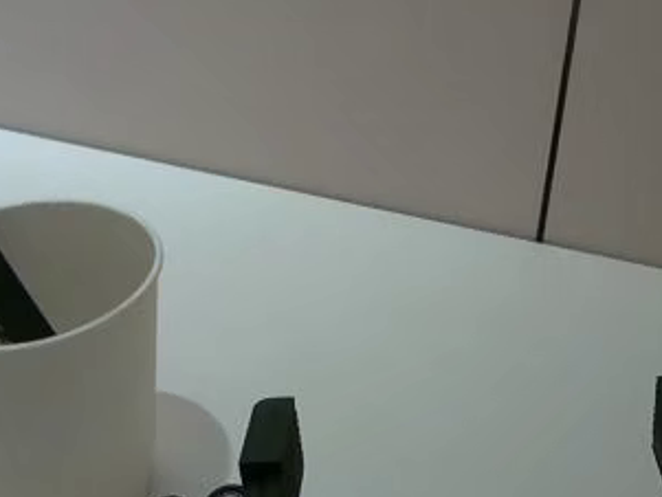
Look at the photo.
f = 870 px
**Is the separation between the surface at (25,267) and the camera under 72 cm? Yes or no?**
Yes

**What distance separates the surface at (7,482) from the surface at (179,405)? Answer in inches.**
4.5

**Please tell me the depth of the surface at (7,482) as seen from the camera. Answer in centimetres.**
38.2

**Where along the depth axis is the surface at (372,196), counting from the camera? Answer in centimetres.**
63.4

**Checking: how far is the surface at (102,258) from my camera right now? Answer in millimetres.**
407

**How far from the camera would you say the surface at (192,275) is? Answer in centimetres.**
57.4

